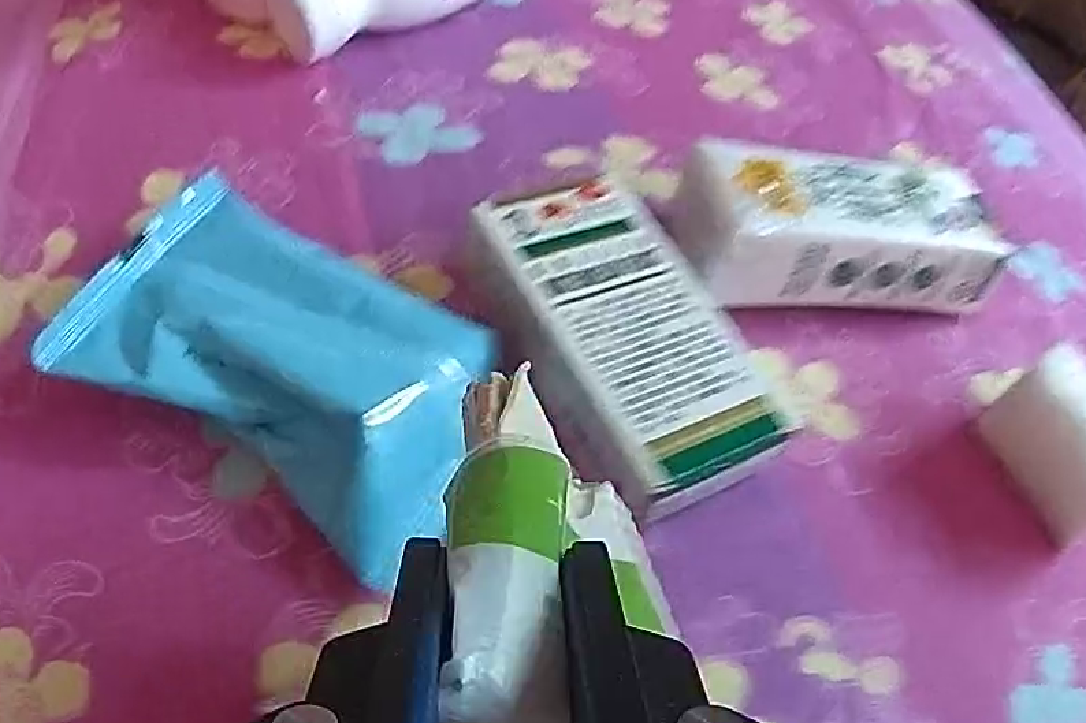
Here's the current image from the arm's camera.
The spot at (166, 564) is 0.000 m above the tabletop.
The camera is 0.201 m above the tabletop.
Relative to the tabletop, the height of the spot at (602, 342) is 0.027 m.
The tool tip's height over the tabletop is 0.075 m.
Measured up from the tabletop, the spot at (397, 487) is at 0.018 m.
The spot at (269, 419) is 0.019 m above the tabletop.
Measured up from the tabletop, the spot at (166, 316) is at 0.027 m.
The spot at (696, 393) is 0.027 m above the tabletop.
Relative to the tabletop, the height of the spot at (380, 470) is 0.023 m.
